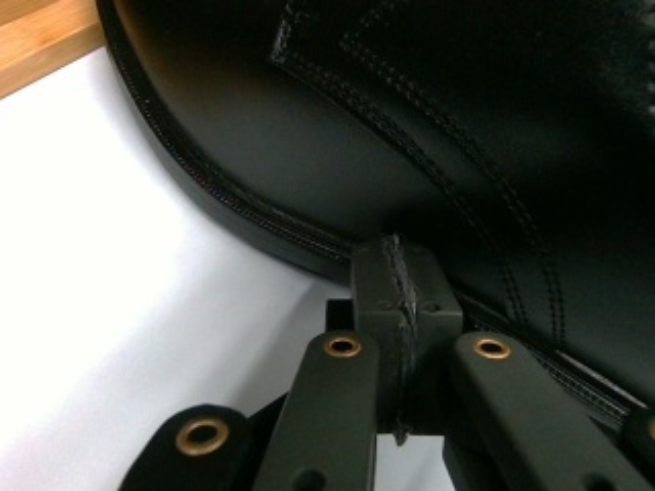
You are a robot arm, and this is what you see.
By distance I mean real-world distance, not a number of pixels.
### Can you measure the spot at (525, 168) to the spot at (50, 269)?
13.2 centimetres

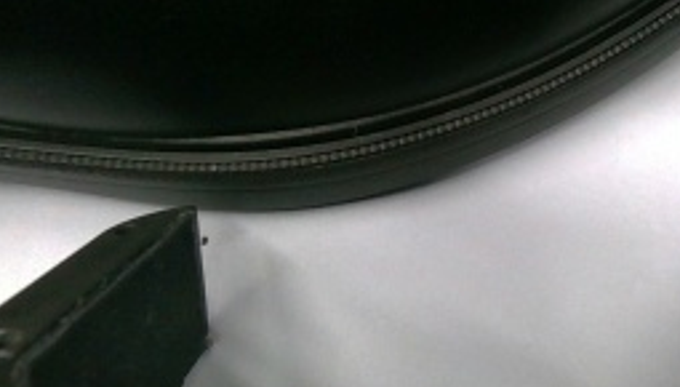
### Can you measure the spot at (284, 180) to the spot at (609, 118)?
6.9 centimetres

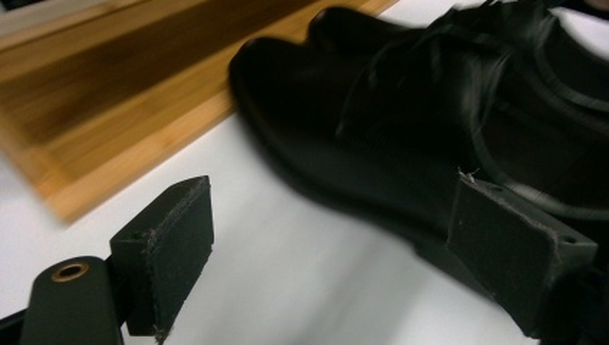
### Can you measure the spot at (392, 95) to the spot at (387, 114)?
1.0 centimetres

